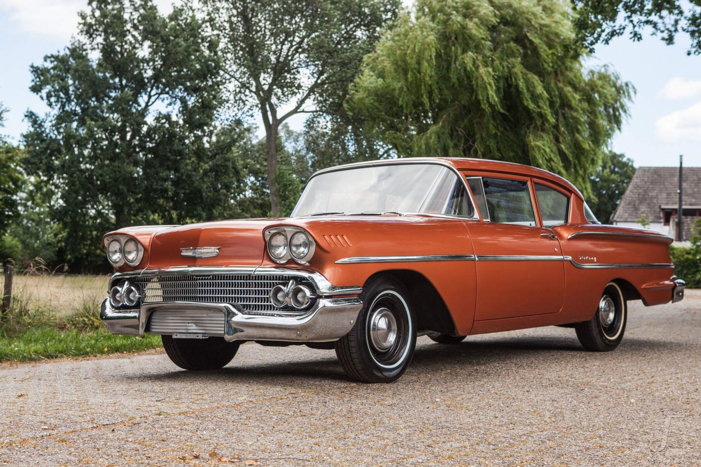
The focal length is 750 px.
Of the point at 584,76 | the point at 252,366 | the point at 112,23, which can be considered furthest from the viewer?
the point at 112,23

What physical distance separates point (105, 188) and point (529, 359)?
31.3m

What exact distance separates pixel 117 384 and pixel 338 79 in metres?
32.7

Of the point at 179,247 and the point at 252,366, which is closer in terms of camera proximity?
the point at 179,247

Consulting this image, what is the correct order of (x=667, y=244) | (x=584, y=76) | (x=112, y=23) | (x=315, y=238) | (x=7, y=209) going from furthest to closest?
(x=7, y=209) → (x=112, y=23) → (x=584, y=76) → (x=667, y=244) → (x=315, y=238)

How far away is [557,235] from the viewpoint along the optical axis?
6859 millimetres

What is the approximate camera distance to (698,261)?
27.7m

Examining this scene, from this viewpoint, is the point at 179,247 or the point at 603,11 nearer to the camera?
the point at 179,247

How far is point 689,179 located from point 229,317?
201 feet

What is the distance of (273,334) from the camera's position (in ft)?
15.3

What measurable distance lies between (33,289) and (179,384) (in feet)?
18.3

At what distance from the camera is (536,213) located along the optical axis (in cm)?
689

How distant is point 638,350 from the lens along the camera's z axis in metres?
7.88

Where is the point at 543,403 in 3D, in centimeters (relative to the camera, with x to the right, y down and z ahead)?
(122, 107, 474)

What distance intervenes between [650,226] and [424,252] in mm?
57196

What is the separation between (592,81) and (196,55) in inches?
784

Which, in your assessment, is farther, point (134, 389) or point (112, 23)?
point (112, 23)

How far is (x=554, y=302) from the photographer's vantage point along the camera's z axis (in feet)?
21.7

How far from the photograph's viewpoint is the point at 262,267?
4.77 m

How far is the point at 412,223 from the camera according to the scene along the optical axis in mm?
5348

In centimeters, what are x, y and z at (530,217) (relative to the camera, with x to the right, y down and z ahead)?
(163, -15, 680)

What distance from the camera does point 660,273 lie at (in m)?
8.18

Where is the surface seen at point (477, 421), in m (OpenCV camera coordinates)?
(0.70, 1.04, 4.15)
